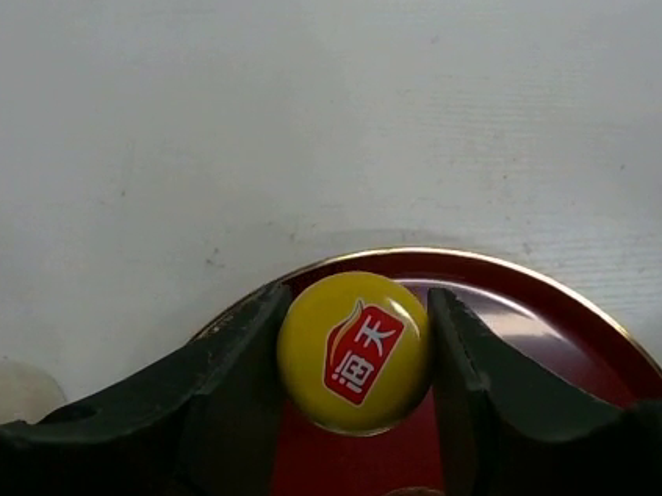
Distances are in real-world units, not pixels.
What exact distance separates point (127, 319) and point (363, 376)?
22.4cm

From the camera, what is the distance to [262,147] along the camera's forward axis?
339 mm

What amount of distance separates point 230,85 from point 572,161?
7.84 inches

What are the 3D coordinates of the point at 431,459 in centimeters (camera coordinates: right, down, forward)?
(5.0, 10.5, 30.3)

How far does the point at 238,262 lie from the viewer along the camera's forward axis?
325 millimetres

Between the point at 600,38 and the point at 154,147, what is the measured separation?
0.888ft

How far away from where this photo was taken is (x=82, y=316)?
1.045 feet

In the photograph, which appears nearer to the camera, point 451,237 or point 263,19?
point 451,237

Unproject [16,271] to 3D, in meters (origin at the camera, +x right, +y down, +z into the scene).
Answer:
(-0.160, 0.012, 0.322)

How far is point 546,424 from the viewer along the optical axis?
0.220 feet

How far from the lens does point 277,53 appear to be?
0.350 m

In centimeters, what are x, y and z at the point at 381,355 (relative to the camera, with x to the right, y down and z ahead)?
(1.0, 2.2, 12.4)

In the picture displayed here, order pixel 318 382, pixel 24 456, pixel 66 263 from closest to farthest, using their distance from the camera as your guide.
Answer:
pixel 24 456 < pixel 318 382 < pixel 66 263

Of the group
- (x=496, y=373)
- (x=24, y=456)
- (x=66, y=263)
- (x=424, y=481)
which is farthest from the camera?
(x=66, y=263)

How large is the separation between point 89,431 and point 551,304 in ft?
0.912

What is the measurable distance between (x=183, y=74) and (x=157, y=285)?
4.70 inches

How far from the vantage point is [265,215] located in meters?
0.331

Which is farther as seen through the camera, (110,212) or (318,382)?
(110,212)

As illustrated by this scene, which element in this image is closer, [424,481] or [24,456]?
[24,456]

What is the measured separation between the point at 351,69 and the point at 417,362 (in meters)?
0.258

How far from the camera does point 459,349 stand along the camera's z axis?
0.330ft

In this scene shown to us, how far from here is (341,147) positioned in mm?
339

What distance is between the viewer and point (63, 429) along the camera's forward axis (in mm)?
68
